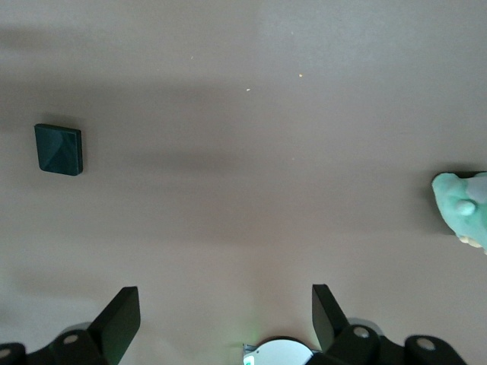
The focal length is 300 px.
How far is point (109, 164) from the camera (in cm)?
53.0
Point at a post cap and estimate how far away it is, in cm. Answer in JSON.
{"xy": [58, 149], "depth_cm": 50.5}
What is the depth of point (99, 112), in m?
0.493
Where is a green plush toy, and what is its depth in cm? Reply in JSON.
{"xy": [464, 207], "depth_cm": 42.1}
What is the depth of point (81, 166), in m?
0.525
